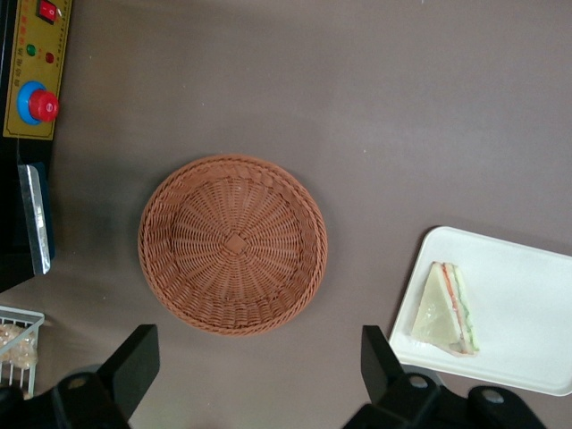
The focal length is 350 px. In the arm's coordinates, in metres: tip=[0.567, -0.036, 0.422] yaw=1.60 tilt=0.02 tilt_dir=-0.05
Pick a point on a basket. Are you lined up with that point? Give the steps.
Basket: at (233, 241)
Spot straight below the gripper: (279, 205)
Gap right in the image ≈ -0.077 m
Gap up in the image ≈ -0.059 m
Image right, in the arm's axes = (cos(yaw), sin(yaw)) = (cos(1.60), sin(1.60)) = (-0.029, 1.000)
Image up, in the arm's axes = (-sin(yaw), cos(yaw)) = (-1.000, -0.029)
Move = gap right · image right + gap up · image up = -0.077 · (-0.029, 1.000) + (-0.059) · (-1.000, -0.029) = (0.061, -0.075) m
New position = tip + move = (0.567, -0.036) + (0.061, -0.075) = (0.628, -0.111) m
Distance to move = √(0.061² + (-0.075)²) = 0.097 m
Lined up (within 0.02 m)? 0.097 ≥ 0.02, so no
